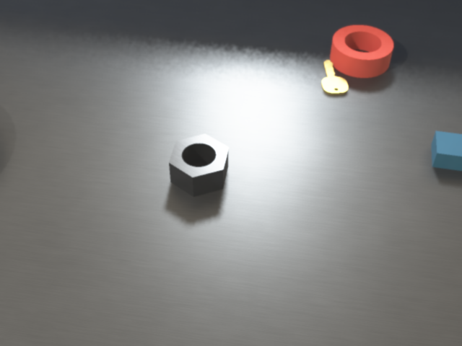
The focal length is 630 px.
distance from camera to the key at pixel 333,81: 21 in
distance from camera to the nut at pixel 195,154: 18 in
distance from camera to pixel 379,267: 16 in
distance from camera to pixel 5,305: 15 in
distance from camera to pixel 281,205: 17 in
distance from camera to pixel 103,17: 24 in
